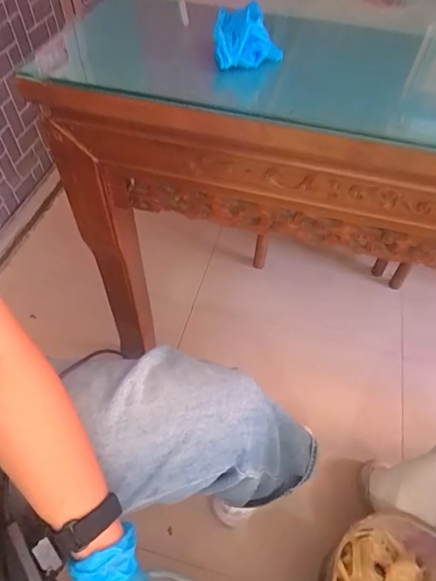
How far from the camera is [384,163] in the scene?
0.398 meters

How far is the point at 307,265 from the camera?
1.162 meters

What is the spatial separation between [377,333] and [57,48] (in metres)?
1.189

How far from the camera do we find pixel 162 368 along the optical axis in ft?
1.550

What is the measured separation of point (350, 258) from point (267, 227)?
68.3cm

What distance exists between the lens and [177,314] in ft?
3.429

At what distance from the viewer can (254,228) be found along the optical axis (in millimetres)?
540

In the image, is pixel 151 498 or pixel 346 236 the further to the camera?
pixel 346 236

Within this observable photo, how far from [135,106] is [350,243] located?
12.02 inches

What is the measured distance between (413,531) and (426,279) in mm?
676

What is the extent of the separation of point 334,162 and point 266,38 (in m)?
0.150

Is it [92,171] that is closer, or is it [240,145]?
[240,145]

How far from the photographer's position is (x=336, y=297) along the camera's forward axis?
1100 mm

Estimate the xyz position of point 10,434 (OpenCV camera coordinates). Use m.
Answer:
(-0.181, 0.125, 0.354)

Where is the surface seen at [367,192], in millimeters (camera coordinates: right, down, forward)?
(163, -107, 439)

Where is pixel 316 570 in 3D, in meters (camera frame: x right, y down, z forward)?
(0.186, 0.530, 0.769)

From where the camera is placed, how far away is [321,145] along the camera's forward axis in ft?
1.307

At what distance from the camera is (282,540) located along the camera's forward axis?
0.802m

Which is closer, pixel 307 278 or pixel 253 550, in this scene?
pixel 253 550

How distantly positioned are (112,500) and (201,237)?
33.99 inches

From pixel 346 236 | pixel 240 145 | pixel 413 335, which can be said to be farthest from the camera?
pixel 413 335

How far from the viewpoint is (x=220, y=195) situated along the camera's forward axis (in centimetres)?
50.5

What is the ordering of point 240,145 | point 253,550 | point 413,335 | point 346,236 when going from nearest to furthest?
1. point 240,145
2. point 346,236
3. point 253,550
4. point 413,335
